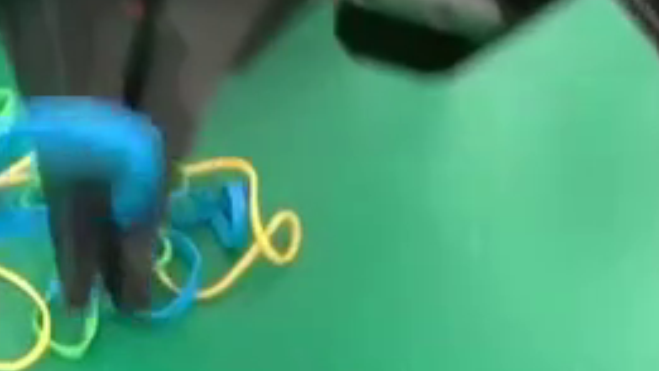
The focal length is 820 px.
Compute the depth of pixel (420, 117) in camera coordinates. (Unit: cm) 42cm
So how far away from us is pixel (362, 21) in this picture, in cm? 22cm
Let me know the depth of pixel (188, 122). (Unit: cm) 15cm
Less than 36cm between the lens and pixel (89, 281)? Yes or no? yes
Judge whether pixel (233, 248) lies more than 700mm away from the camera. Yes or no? no
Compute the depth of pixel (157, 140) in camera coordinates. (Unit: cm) 14cm
